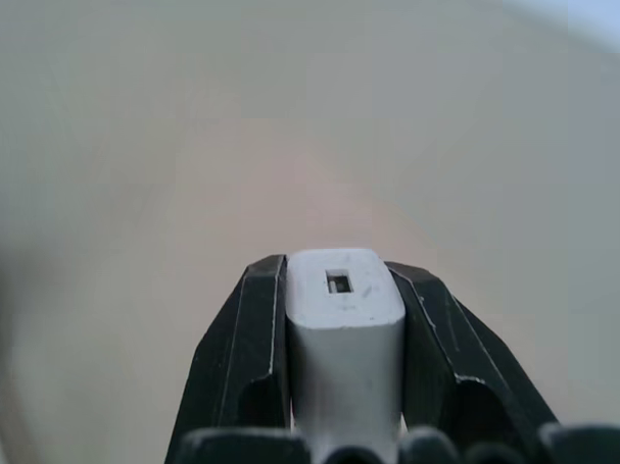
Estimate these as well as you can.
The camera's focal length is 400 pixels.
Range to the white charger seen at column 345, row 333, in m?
About 0.070 m.
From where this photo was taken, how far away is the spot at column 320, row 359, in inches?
Its depth is about 2.8 in.
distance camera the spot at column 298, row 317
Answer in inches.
That's 2.9 in.
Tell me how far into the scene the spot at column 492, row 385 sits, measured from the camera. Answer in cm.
I'd say 6.1 cm.
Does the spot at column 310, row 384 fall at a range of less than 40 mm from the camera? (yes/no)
no
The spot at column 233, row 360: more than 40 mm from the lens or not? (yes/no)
yes
